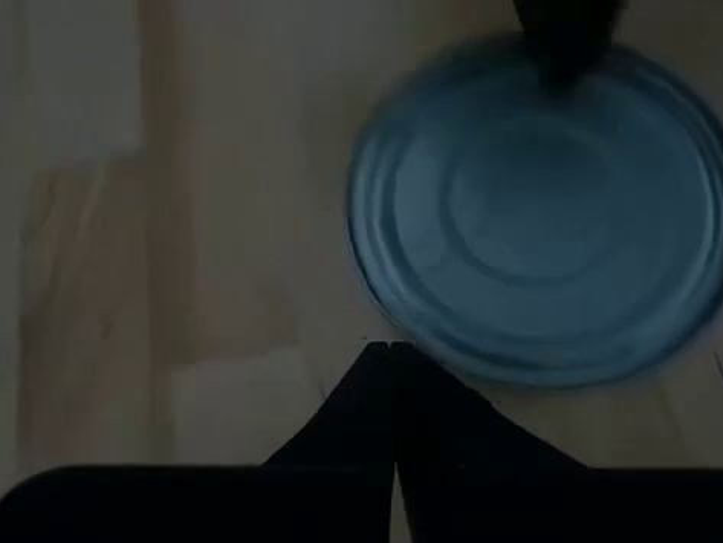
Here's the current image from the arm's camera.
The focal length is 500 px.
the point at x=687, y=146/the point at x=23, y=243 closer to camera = The point at x=687, y=146.
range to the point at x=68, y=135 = 170 mm.
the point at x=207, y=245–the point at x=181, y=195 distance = 20 mm.
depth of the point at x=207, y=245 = 151 mm.
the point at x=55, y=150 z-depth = 169 mm.
